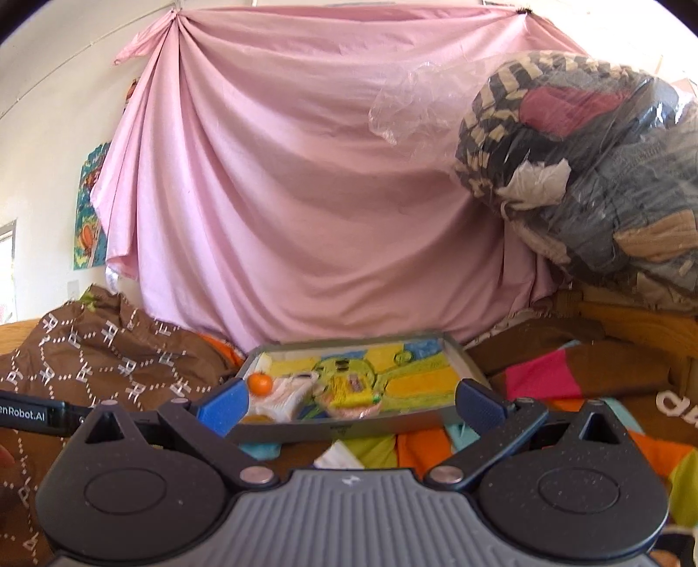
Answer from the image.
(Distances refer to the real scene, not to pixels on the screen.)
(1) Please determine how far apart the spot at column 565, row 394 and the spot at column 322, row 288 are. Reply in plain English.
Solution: A straight line from the spot at column 565, row 394 to the spot at column 322, row 288 would be 43.6 centimetres long.
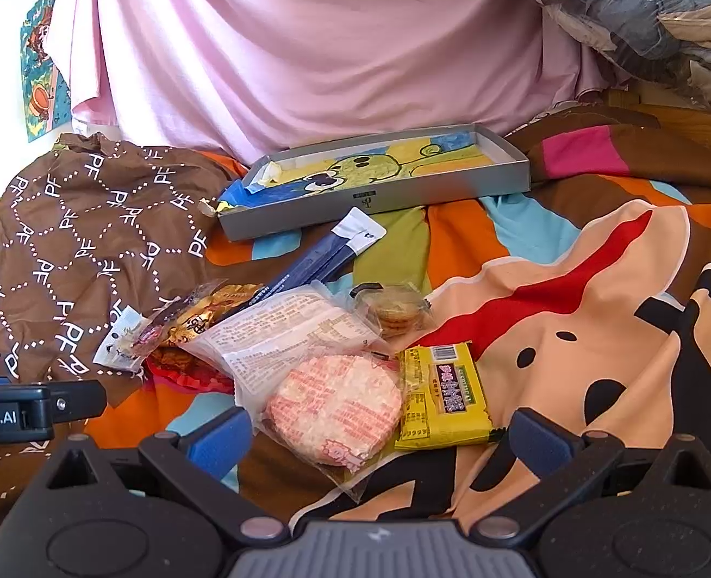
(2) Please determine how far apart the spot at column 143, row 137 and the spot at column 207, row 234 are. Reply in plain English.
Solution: A straight line from the spot at column 143, row 137 to the spot at column 207, row 234 would be 31.4 centimetres long.
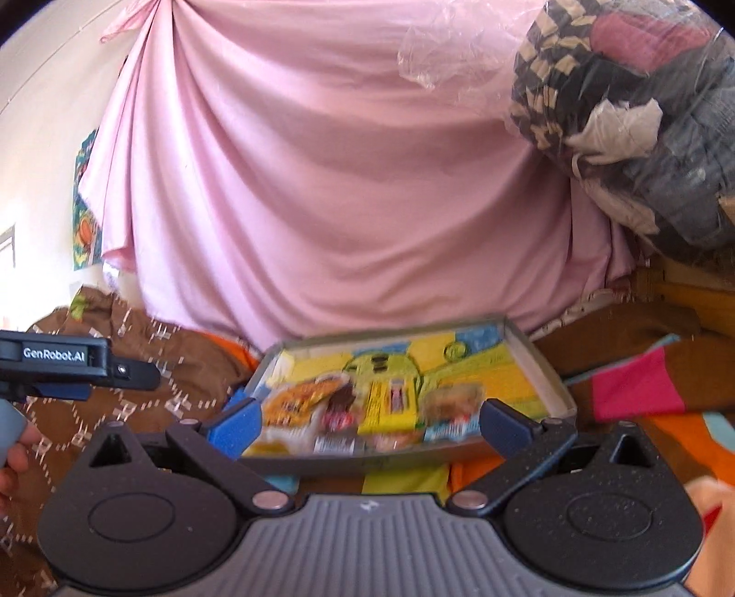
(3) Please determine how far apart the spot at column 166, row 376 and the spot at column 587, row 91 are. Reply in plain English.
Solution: A straight line from the spot at column 166, row 376 to the spot at column 587, row 91 would be 56.6 centimetres long.
